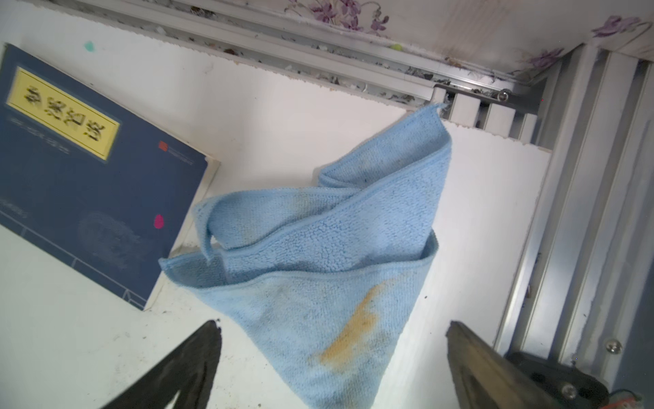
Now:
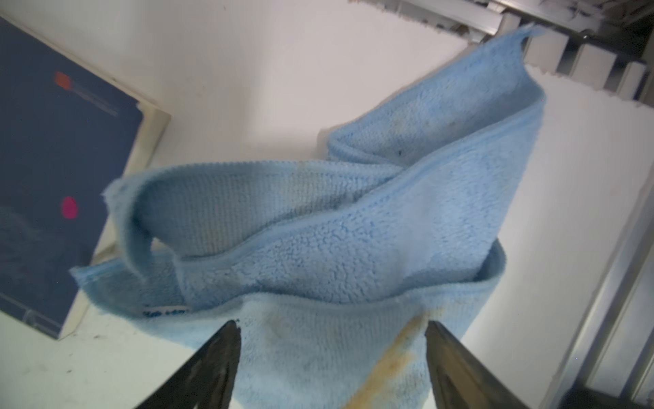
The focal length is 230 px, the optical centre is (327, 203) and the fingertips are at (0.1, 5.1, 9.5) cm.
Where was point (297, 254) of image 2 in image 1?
[298, 243]
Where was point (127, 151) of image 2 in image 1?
[196, 186]
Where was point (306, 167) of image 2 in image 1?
[303, 191]
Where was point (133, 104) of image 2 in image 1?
[202, 157]
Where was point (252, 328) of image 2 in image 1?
[271, 297]
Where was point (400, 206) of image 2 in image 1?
[358, 211]
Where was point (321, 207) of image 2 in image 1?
[312, 214]
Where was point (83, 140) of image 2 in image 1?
[170, 180]
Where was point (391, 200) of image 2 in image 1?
[351, 208]
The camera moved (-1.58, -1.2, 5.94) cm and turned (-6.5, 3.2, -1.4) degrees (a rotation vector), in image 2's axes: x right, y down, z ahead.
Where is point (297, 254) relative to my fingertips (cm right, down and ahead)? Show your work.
Same point in image 1: (298, 243)
Lens distortion: small
With the camera's turn undone = (298, 243) rotated by (6.5, -3.2, 1.4) degrees = (285, 216)
Parallax in y = 216 - 254 = -38 px
Pixels from centre = 216 - 203 = 13 px
Depth = (focal length * move down - pixels from centre * move ahead) / parallax = (230 * (-1.2) - 13 * 5.94) / (-38) = (-276 - 77.22) / (-38) = -353.22 / (-38) = 9.3 cm
Right of the camera: about -1.2 cm
Down from the camera: about 1.9 cm
From the fingertips = (right, down, depth) - fingertips = (-1.2, 1.9, 9.3) - (0.1, 5.1, 9.5) = (-1.3, -3.2, -0.2) cm
If I closed now, would that point be between the fingertips? no
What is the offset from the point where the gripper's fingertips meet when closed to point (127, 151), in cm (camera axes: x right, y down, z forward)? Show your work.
Same point in image 1: (196, 186)
Lens distortion: small
With the camera's turn undone = (196, 186) rotated by (6.5, -3.2, 1.4) degrees = (177, 155)
Parallax in x = 177 - 127 = 50 px
Pixels from centre = 177 - 327 = -150 px
Depth = (focal length * move right - pixels from centre * move ahead) / parallax = (230 * (-1.58) - (-150) * 5.94) / 50 = (-363.4 - (-891)) / 50 = 527.6 / 50 = 10.6 cm
Right of the camera: about -9.3 cm
Down from the camera: about -2.2 cm
From the fingertips = (right, down, depth) - fingertips = (-9.3, -2.2, 10.6) - (0.1, 5.1, 9.5) = (-9.4, -7.3, 1.1) cm
If I closed now, would that point be between the fingertips? no
